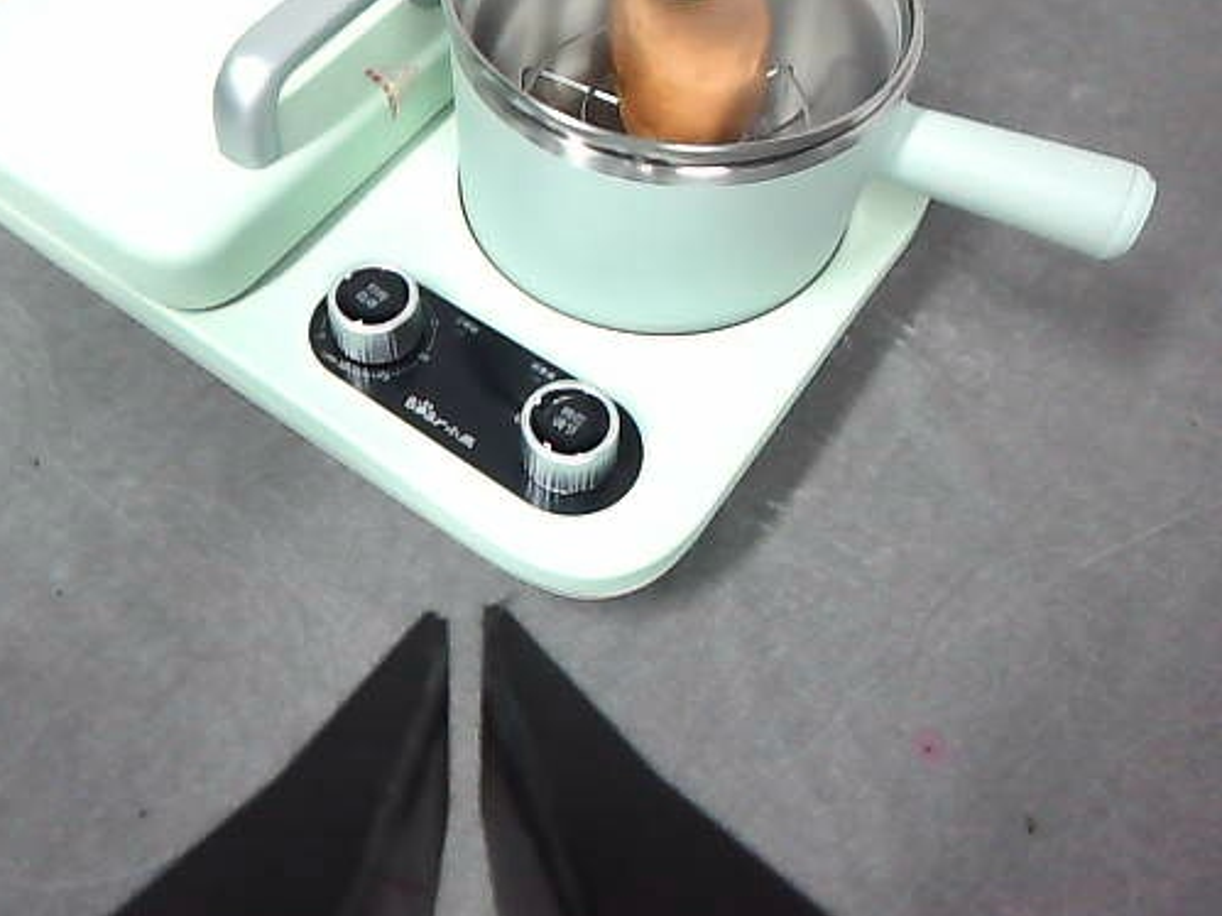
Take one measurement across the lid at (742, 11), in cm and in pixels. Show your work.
Actual size ~ 15.4 cm
Edge pixels: (449, 11), (919, 11)
Apparent size = 919 - 449 = 470 px
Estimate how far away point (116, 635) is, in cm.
40.3
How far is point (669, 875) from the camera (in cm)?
7.3
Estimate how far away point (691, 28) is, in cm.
36.4
